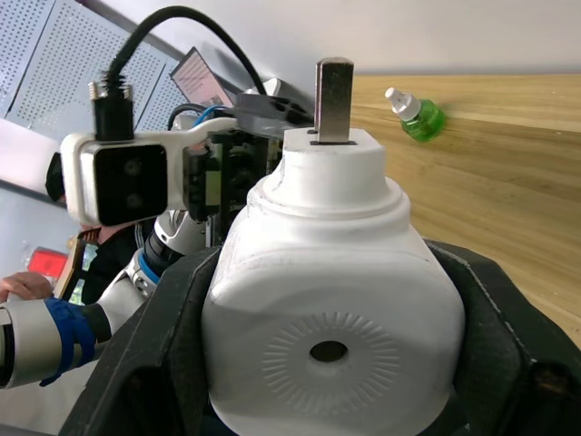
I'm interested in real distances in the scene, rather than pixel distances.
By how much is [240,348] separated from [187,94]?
1091 mm

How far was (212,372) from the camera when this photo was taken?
0.08 m

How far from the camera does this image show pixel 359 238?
0.229ft

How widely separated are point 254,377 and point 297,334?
15mm

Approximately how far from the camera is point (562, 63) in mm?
326

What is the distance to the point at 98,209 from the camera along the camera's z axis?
172 mm

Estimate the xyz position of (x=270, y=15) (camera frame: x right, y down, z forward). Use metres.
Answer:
(-0.036, -0.340, 0.600)

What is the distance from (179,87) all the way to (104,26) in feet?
0.96

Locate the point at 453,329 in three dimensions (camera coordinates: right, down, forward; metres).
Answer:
(0.032, 0.023, 0.071)

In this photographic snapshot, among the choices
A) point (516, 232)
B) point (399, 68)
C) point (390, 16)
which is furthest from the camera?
point (399, 68)

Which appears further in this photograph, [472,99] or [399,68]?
[399,68]

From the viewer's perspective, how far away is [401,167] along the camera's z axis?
0.46 metres

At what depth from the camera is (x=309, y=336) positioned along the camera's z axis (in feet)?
0.24

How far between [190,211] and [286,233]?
139 mm

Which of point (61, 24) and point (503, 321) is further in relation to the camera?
point (61, 24)

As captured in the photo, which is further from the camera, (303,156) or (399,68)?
(399,68)

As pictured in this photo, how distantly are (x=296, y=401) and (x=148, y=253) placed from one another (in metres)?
0.28

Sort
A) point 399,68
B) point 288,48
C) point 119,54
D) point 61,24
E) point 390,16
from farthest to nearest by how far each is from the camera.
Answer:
point 61,24 > point 288,48 > point 399,68 > point 390,16 > point 119,54

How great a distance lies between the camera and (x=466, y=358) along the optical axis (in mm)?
74

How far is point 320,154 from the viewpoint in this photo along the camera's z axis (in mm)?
68

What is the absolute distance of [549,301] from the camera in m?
0.28

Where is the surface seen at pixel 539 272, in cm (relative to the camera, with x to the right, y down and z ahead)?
(20.3, 4.7, 28.9)

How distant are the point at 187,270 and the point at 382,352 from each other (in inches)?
1.81
